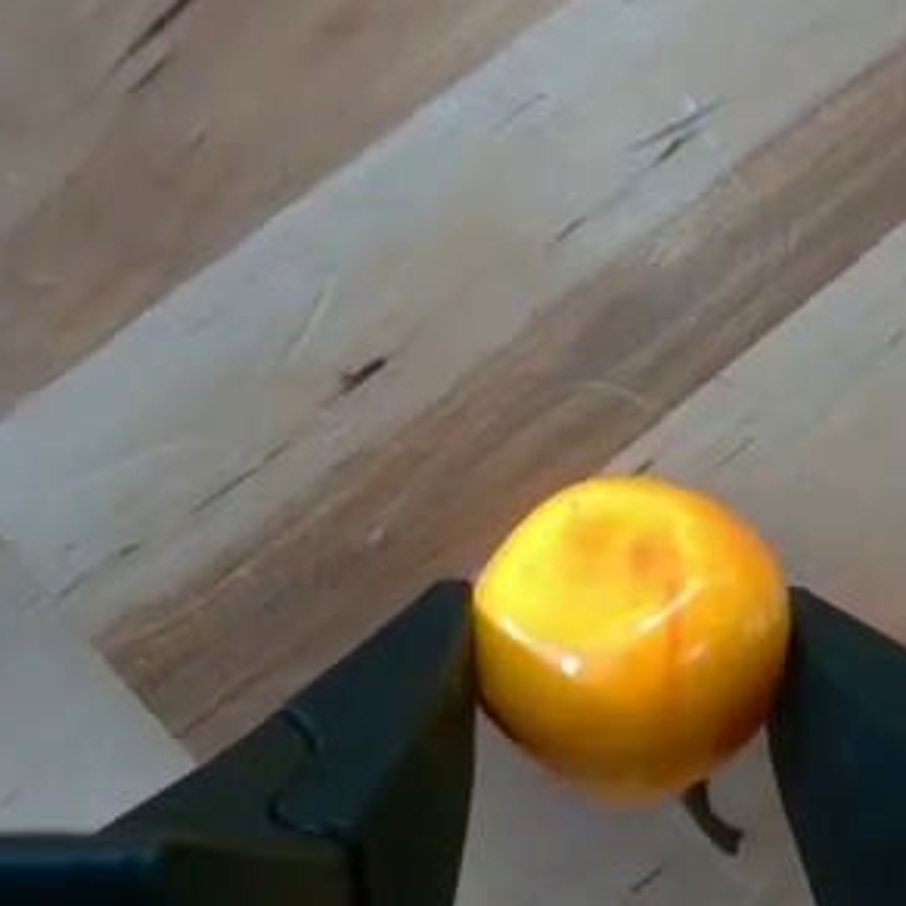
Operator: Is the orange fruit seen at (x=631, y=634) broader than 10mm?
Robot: yes
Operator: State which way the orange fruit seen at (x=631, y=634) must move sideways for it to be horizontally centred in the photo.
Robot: left
